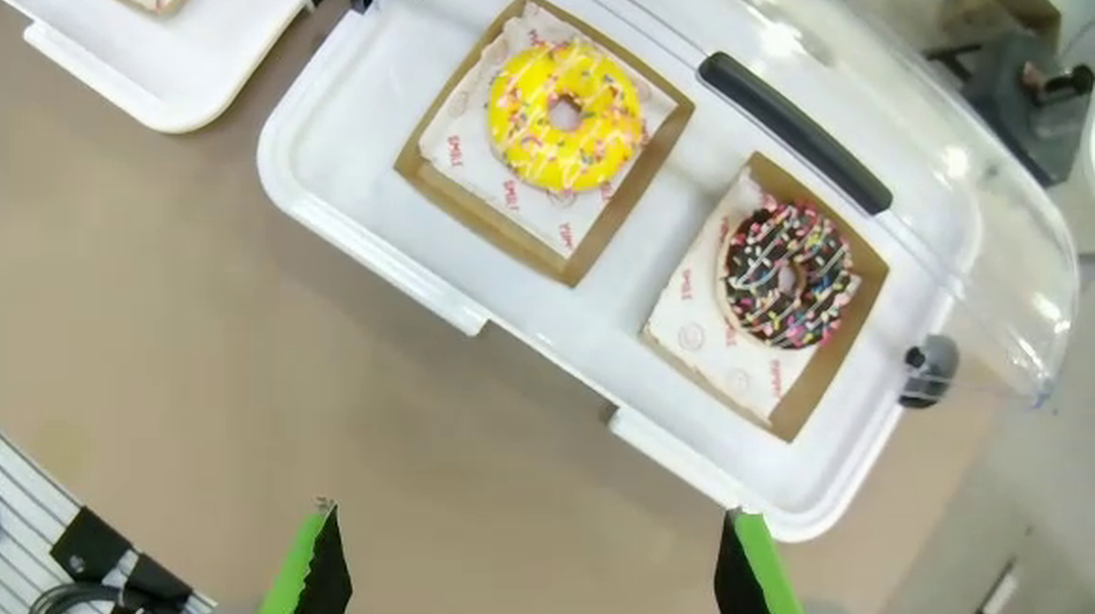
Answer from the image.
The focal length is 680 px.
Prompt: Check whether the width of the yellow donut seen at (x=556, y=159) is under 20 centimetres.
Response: yes

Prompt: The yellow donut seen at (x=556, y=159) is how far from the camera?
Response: 39.3 centimetres

